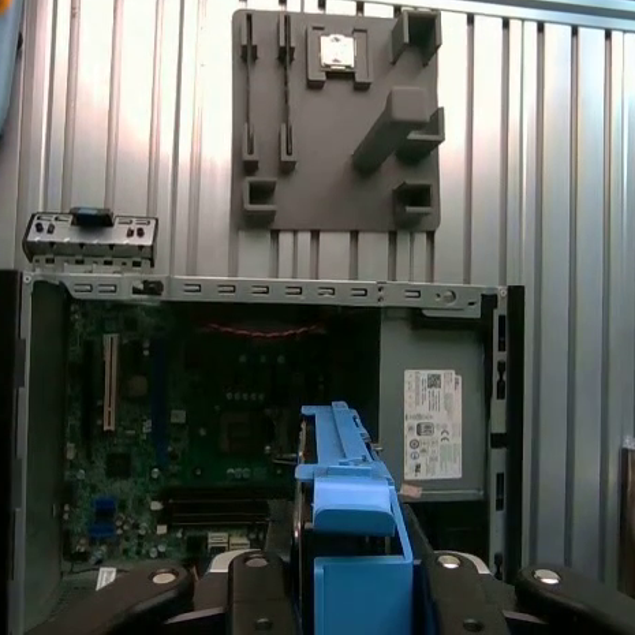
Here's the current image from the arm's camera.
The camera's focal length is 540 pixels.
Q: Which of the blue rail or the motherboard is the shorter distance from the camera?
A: the blue rail
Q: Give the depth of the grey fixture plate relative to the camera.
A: 54 centimetres
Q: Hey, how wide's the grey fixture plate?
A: 21 centimetres
